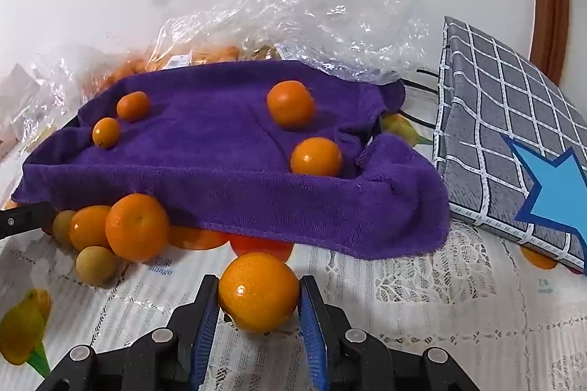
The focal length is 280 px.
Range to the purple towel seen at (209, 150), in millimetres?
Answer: About 224 millimetres.
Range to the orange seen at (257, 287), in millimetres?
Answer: About 103 millimetres.
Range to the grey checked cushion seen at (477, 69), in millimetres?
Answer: About 201 millimetres.
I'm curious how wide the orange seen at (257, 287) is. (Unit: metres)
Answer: About 0.032 metres.
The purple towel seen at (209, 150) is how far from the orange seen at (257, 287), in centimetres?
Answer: About 15.0 centimetres.
